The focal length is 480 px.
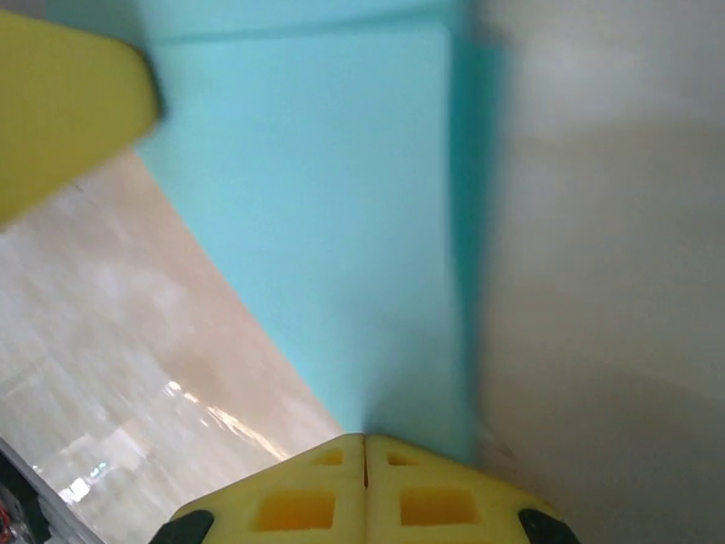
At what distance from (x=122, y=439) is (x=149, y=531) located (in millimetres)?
52

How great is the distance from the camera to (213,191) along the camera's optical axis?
0.309 feet

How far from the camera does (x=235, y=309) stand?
0.105 metres

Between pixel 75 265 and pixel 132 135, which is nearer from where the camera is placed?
pixel 132 135

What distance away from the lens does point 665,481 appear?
0.205ft

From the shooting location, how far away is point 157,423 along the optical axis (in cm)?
15.2

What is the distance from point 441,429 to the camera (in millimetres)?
82

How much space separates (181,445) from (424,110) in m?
0.129

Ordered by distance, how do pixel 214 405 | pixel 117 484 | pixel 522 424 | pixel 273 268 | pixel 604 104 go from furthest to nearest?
pixel 117 484 > pixel 214 405 > pixel 273 268 > pixel 522 424 > pixel 604 104

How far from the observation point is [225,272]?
101mm

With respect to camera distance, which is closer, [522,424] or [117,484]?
[522,424]

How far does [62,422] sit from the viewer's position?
21.4 centimetres

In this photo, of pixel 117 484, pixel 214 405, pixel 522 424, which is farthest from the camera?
pixel 117 484

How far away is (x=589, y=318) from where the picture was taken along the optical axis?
0.200 feet

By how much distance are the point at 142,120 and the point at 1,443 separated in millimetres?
335

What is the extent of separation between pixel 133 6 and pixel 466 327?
8.3 centimetres

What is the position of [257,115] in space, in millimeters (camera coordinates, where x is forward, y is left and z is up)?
(81, 18, 26)

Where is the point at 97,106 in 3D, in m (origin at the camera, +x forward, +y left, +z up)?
(0.083, 0.046, 0.029)

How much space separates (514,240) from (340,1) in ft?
0.130

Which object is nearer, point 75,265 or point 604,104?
point 604,104

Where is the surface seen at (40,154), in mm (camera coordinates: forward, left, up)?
(76, 51, 19)

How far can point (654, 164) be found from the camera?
0.167ft

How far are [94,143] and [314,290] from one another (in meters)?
0.046
